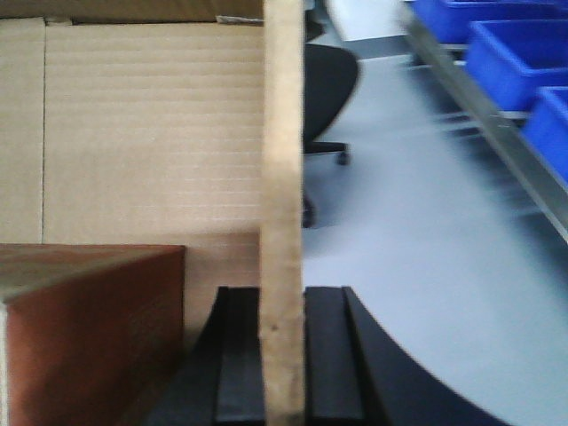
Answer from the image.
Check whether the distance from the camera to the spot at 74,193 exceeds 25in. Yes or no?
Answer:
No.
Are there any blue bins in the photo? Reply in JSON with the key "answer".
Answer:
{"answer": "yes"}
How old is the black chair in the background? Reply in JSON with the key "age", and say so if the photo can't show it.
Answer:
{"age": "can't tell from the photo"}
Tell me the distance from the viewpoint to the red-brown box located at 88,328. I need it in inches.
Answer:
5.6in.
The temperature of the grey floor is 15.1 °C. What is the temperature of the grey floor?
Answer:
15.1 °C
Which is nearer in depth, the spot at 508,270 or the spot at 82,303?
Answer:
The spot at 82,303.
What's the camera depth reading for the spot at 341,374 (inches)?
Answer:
3.2in.
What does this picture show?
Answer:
It looks down into an open cardboard box with a reddish-brown object inside, with part of a black chair and some blue bins beyond it on a grey floor.
